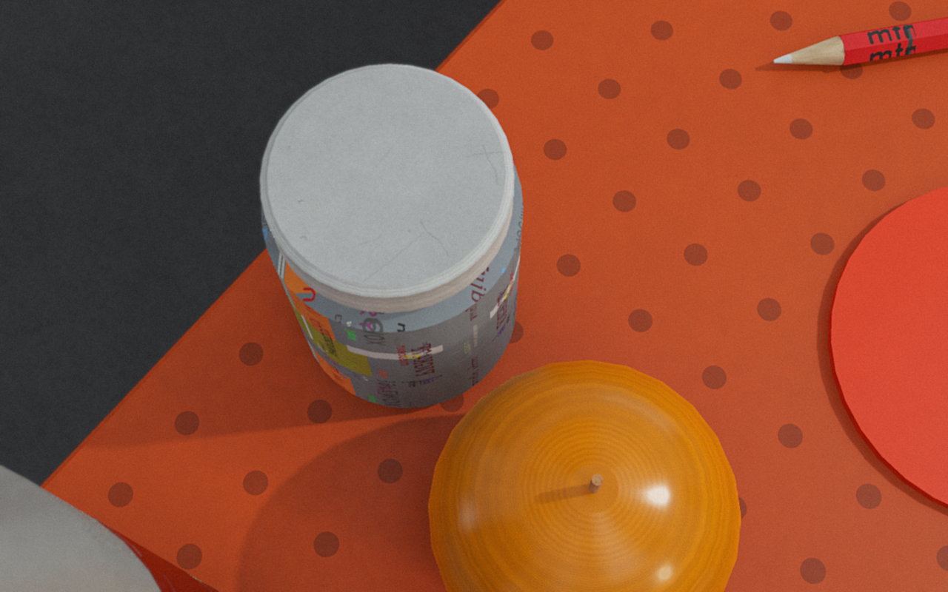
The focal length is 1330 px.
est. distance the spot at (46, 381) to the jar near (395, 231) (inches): 41.4
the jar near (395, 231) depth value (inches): 11.8
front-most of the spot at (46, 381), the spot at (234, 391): spot at (234, 391)
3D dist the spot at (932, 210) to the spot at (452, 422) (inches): 6.2
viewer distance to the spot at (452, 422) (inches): 15.2
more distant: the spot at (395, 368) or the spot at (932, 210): spot at (932, 210)
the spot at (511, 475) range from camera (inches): 12.3
